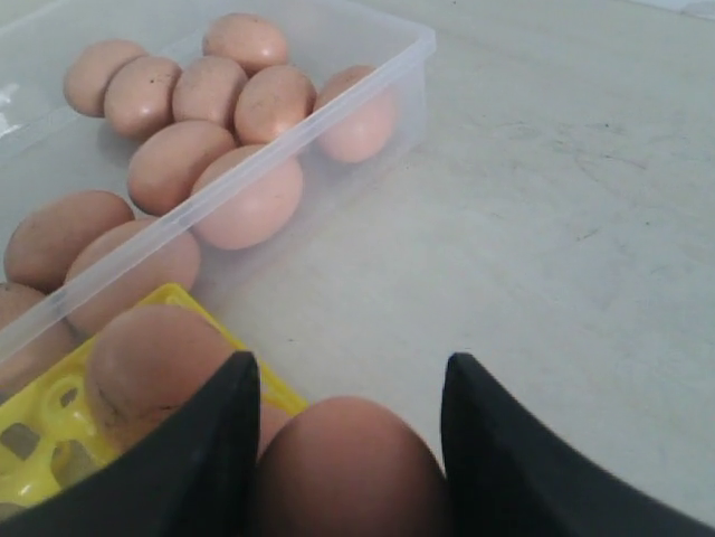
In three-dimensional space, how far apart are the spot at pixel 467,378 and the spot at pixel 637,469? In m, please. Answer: 0.115 m
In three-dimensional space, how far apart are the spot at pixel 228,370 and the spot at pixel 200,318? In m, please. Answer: 0.076 m
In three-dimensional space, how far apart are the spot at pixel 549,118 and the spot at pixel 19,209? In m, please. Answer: 0.314 m
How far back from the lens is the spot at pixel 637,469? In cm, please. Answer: 17.8 cm
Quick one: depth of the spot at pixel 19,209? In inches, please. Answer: 13.2 in
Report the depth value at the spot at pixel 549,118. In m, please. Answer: 0.304 m
